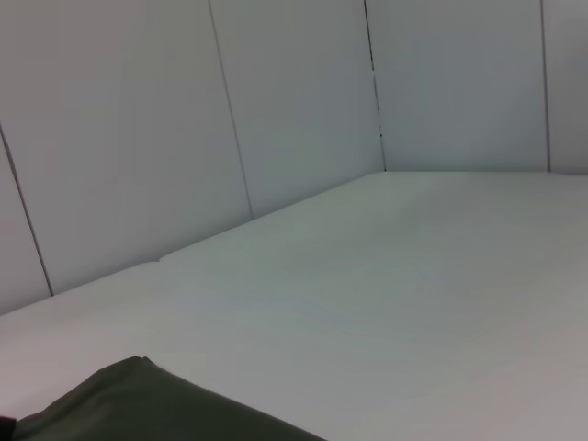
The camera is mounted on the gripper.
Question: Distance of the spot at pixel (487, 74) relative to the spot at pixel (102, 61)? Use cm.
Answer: Straight line: 67.3 centimetres.

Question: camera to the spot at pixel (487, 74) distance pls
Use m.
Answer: It's about 1.038 metres away.

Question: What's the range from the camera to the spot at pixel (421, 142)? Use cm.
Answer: Somewhere near 120.1 centimetres.

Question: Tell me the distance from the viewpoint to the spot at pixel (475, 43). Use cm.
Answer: Close to 103.6 centimetres.

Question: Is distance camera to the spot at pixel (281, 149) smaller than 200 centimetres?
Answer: Yep.

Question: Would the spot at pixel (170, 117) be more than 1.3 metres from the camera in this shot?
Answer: Nope.

